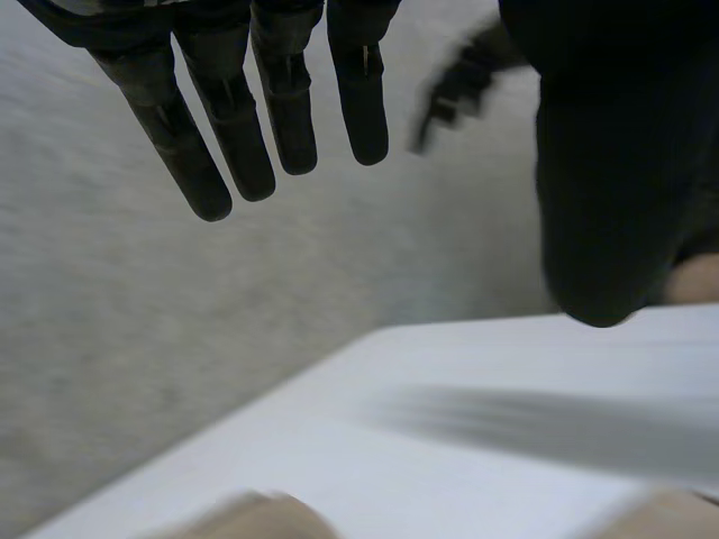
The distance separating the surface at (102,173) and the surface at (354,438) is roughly 0.504 m.
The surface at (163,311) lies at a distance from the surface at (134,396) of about 0.125 m.
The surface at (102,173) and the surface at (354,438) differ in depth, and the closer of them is the surface at (354,438).
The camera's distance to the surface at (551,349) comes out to 0.540 m.
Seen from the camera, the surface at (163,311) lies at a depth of 0.652 m.
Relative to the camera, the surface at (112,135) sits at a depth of 0.639 m.
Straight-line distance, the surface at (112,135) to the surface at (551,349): 0.673 m.
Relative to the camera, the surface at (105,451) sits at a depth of 0.577 m.
